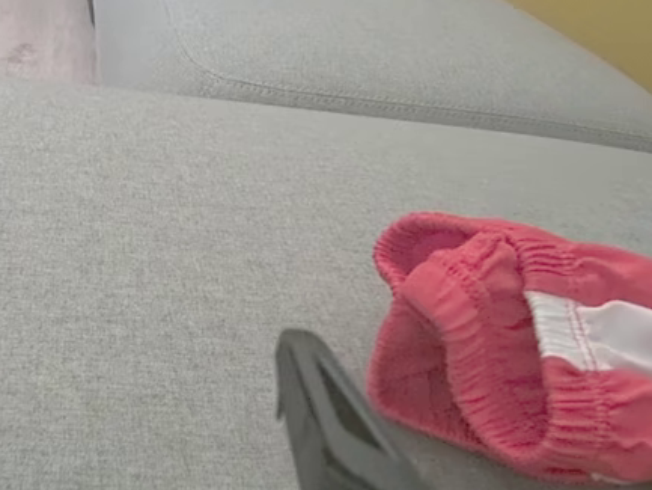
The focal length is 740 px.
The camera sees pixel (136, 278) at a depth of 0.274 m.
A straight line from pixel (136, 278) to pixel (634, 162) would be 0.398 m long.
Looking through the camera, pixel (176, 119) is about 0.423 m away.
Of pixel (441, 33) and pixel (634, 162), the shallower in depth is pixel (634, 162).
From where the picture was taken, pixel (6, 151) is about 0.332 m away.
